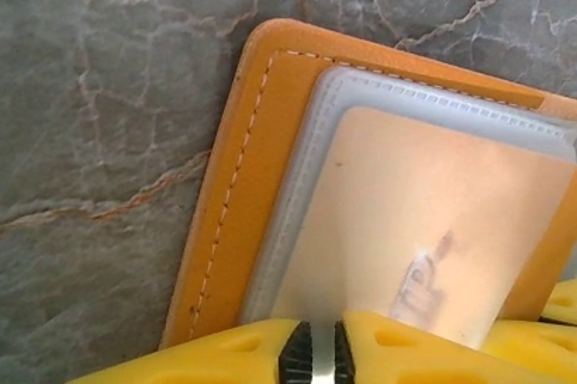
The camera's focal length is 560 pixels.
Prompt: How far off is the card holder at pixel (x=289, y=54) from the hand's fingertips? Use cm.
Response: 4.9 centimetres.

